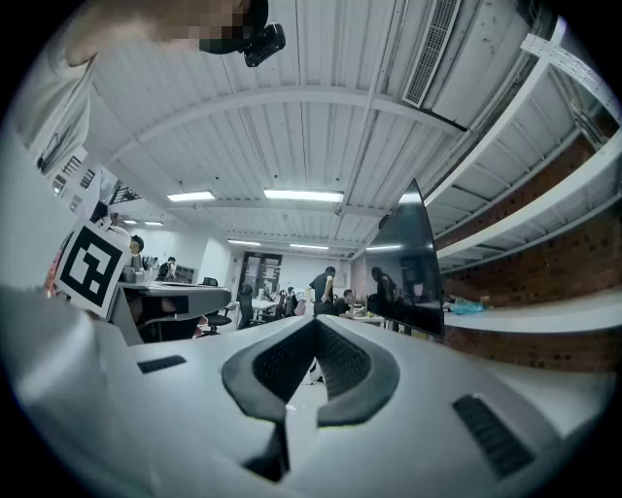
Estimate how far from the lens the screen at (414, 272) is.
Options: 4.2 ft | 2.1 ft

2.1 ft

In the actual world, the spot at (223, 165) is how far from the screen at (414, 272)?
Options: 9.3 ft | 39.0 ft | 19.0 ft

9.3 ft

Relative to the camera, is the spot at (358, 170) nearer than the spot at (266, 182)?
Options: No | Yes

Yes

From this vantage point, how far off is the spot at (234, 267)?
Options: 16.0 ft | 7.8 ft

16.0 ft

distance from camera to the spot at (271, 276)?
Options: 28.0 ft | 15.8 ft

15.8 ft

quick q: the spot at (385, 196) farther from cam than the spot at (223, 165)?
Options: No | Yes

Yes

What's the range from the camera to the spot at (344, 167)?
Options: 3.3 ft | 6.5 ft

6.5 ft

